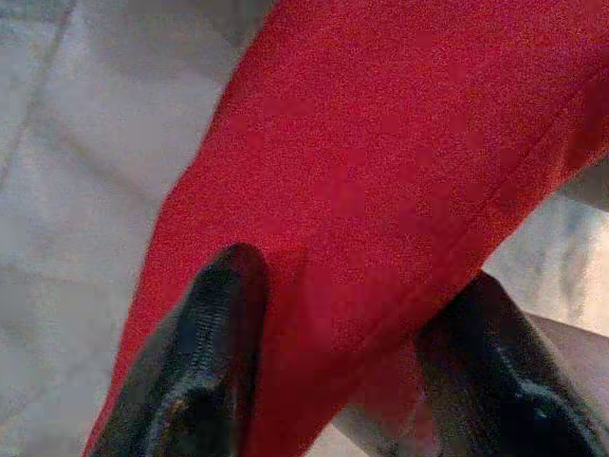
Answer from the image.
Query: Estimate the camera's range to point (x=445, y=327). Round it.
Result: Along the camera's viewing axis, point (x=445, y=327) is 0.07 meters out.
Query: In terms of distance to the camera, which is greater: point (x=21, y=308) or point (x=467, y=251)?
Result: Ranking point (x=21, y=308) and point (x=467, y=251) by depth, the farther comes out as point (x=21, y=308).
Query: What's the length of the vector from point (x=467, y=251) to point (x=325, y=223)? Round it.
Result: The distance separating point (x=467, y=251) and point (x=325, y=223) is roughly 0.03 meters.
